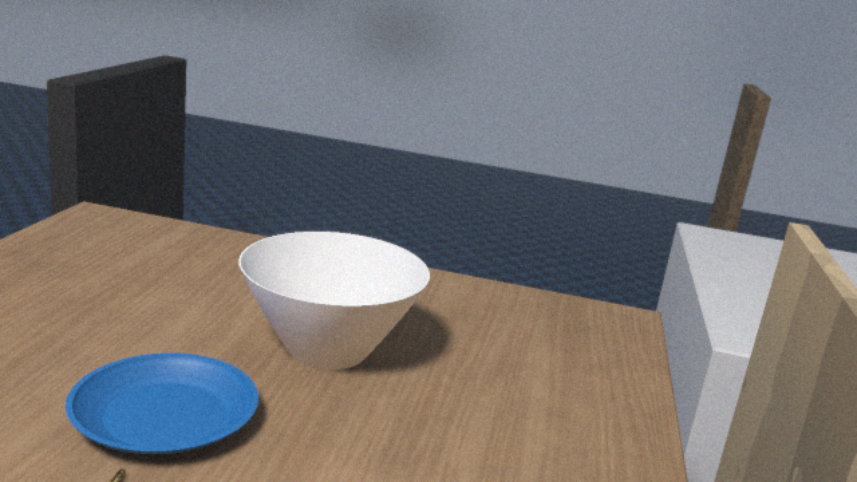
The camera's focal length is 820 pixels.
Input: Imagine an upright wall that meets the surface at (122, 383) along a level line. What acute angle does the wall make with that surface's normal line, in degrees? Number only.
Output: 29
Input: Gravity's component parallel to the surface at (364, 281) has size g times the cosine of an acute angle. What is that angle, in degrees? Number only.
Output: 30
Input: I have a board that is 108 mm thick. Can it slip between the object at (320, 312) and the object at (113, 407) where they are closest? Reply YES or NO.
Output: NO.
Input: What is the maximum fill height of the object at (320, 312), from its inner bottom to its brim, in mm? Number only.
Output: 79
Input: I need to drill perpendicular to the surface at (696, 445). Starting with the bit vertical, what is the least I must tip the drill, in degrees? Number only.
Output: 90
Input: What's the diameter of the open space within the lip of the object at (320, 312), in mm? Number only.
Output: 166
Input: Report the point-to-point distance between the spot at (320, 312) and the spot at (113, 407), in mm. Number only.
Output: 172
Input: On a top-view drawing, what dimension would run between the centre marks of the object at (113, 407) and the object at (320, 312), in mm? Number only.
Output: 175
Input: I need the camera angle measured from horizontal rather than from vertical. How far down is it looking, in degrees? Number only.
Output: 20
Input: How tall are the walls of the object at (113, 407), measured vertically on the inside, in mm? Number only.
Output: 15
